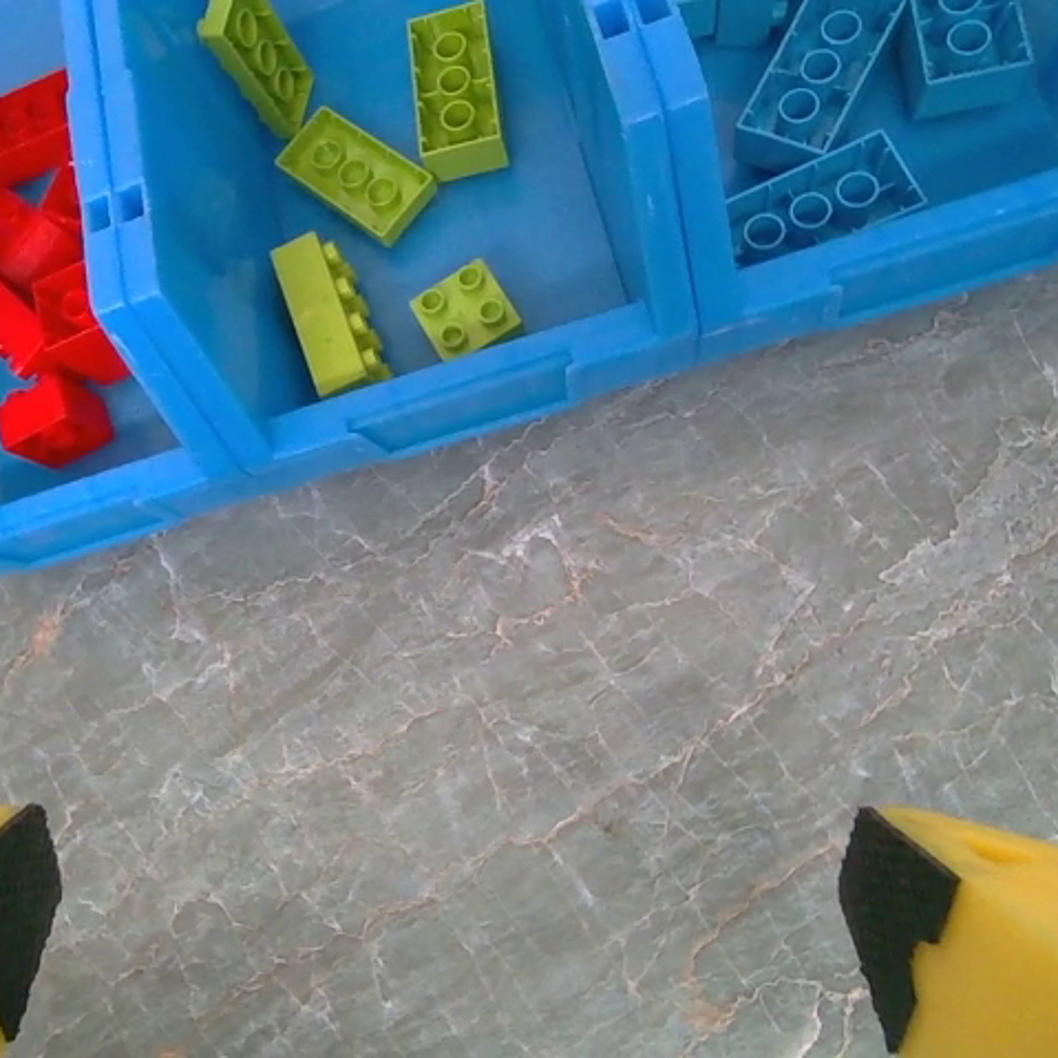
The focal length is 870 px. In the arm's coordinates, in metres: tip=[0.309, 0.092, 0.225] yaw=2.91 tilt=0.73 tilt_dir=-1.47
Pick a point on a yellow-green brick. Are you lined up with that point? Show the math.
Yellow-green brick: at (330, 310)
Spot straight below the gripper: (624, 763)
Offset right in the picture ~ -0.094 m
Offset up in the picture ~ 0.160 m
Picture right, in the arm's axes = (cos(yaw), sin(yaw)) = (cos(2.91), sin(2.91)) = (-0.973, 0.230)
Picture up, in the arm's axes = (-sin(yaw), cos(yaw)) = (-0.230, -0.973)
Move = offset right * picture right + offset up * picture up = -0.094 * (-0.973, 0.230) + 0.160 * (-0.230, -0.973) = (0.055, -0.177) m
Target = tip + move = (0.309, 0.092) + (0.055, -0.177) = (0.364, -0.085) m
Length of the move = sqrt(0.055**2 + (-0.177)**2) = 0.185 m
Lined up (within 0.02 m)? 0.185 >= 0.02, so no
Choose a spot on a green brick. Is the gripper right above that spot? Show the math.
Green brick: at (369, 182)
Spot straight below the gripper: (624, 763)
Offset right in the picture ~ -0.087 m
Offset up in the picture ~ 0.223 m
Picture right, in the arm's axes = (cos(yaw), sin(yaw)) = (cos(2.91), sin(2.91)) = (-0.973, 0.230)
Picture up, in the arm's axes = (-sin(yaw), cos(yaw)) = (-0.230, -0.973)
Move = offset right * picture right + offset up * picture up = -0.087 * (-0.973, 0.230) + 0.223 * (-0.230, -0.973) = (0.033, -0.237) m
Target = tip + move = (0.309, 0.092) + (0.033, -0.237) = (0.342, -0.145) m
Length of the move = sqrt(0.033**2 + (-0.237)**2) = 0.239 m
Lined up (within 0.02 m)? 0.239 >= 0.02, so no
